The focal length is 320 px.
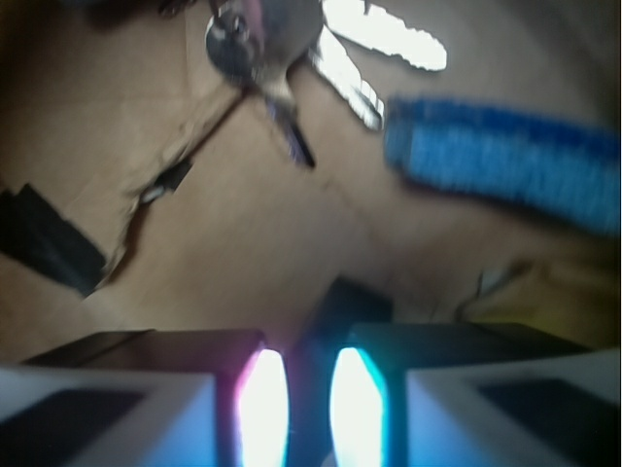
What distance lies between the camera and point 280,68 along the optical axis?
0.087 meters

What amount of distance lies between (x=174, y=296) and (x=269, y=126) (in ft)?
0.233

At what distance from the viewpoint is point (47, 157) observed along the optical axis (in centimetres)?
11.0

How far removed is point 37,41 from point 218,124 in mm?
74

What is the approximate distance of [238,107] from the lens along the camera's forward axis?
99 millimetres

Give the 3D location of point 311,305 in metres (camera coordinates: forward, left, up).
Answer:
(0.114, -0.006, -0.024)

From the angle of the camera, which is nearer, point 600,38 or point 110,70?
point 600,38

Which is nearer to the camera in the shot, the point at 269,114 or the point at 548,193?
the point at 548,193

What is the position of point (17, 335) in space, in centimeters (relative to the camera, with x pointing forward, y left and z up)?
(13.6, 12.8, -4.4)

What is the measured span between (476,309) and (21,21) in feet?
0.618

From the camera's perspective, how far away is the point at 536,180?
0.230ft

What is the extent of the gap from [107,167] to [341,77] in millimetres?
82

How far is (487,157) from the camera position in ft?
0.230

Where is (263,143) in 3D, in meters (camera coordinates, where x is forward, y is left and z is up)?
(0.102, 0.010, 0.030)

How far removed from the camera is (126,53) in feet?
0.322

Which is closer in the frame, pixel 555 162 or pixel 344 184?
pixel 555 162

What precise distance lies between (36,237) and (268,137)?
0.099 m

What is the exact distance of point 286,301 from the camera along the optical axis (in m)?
0.115

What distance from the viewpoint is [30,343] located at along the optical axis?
0.136 metres

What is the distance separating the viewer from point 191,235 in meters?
0.113

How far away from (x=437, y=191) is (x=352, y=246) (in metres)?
0.032
